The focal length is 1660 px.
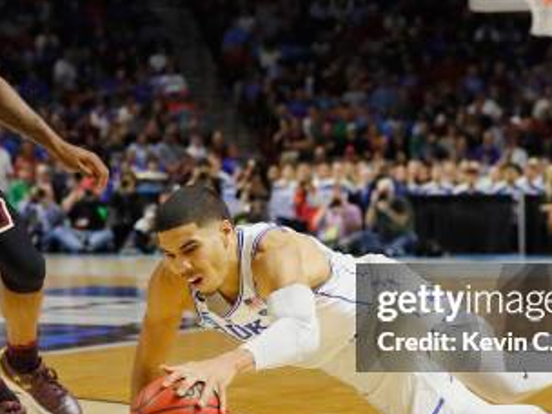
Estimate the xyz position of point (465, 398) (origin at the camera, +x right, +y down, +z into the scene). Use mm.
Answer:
(599, 605, 5255)

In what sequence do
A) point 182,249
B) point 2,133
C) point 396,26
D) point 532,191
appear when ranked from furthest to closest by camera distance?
point 396,26 → point 2,133 → point 532,191 → point 182,249

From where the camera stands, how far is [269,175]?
2069 cm

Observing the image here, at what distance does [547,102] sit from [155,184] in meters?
6.14

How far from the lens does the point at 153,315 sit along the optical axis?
506cm

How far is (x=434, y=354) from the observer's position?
210 inches

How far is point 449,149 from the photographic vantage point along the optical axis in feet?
71.0

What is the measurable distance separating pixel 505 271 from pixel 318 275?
1030cm

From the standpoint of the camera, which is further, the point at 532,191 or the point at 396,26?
the point at 396,26

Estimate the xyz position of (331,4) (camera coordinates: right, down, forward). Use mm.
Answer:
(916, -3349, 27441)

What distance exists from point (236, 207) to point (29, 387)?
522 inches

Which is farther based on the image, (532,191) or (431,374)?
(532,191)

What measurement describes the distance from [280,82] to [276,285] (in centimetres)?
2091

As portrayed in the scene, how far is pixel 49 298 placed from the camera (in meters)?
12.5

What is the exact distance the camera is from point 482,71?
25275mm

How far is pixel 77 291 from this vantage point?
524 inches

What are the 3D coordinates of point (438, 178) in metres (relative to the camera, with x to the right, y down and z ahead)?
(1.85, -0.32, 18.96)

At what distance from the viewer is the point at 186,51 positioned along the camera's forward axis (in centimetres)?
2732

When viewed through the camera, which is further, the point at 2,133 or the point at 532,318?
the point at 2,133

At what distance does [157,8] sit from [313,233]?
10.7 meters

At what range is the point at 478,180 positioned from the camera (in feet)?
62.7

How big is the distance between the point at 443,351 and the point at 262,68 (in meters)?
21.2

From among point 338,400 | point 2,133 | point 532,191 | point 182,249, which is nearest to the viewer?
point 182,249
